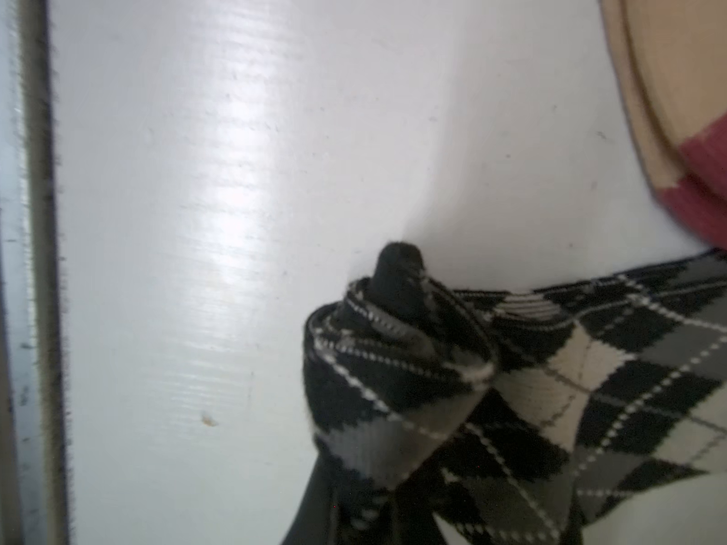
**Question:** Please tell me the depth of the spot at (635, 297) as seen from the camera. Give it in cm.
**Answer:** 10cm

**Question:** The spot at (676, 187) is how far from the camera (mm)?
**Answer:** 92mm

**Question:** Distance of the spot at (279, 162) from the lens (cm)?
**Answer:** 9cm

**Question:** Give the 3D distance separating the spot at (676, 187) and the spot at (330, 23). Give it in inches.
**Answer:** 4in

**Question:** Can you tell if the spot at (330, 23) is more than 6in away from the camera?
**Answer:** no

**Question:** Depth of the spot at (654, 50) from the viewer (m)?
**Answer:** 0.08m

